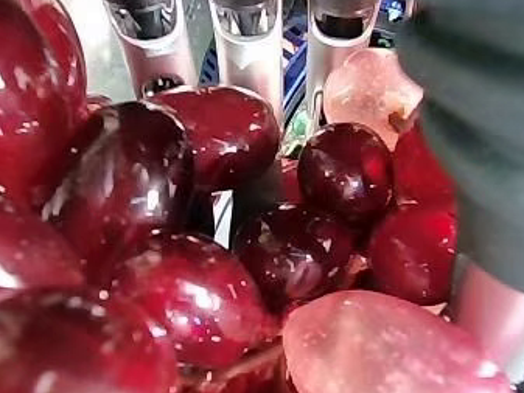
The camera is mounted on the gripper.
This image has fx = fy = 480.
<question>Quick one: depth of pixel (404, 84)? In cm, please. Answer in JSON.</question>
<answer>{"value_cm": 12.6}</answer>
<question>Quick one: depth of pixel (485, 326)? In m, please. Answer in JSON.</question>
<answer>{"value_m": 0.078}</answer>
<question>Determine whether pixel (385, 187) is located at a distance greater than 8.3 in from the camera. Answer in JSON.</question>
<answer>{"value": false}</answer>
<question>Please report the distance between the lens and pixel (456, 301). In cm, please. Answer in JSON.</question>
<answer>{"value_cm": 8.1}</answer>
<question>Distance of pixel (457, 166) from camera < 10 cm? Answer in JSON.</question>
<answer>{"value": true}</answer>
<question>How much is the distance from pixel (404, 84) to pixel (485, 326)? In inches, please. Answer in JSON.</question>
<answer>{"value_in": 2.7}</answer>
